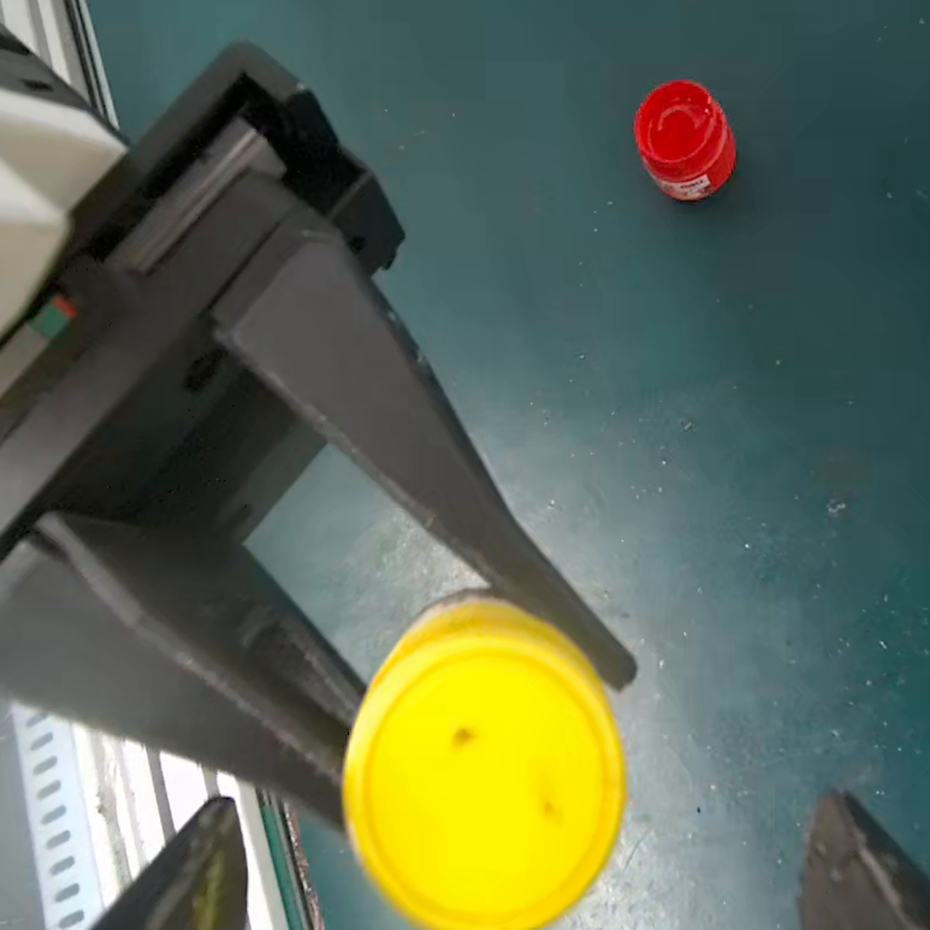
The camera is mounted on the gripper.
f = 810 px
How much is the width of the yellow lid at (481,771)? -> 31mm
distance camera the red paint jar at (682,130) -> It's roughly 299mm from the lens.
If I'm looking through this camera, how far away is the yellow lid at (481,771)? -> Looks like 90mm.
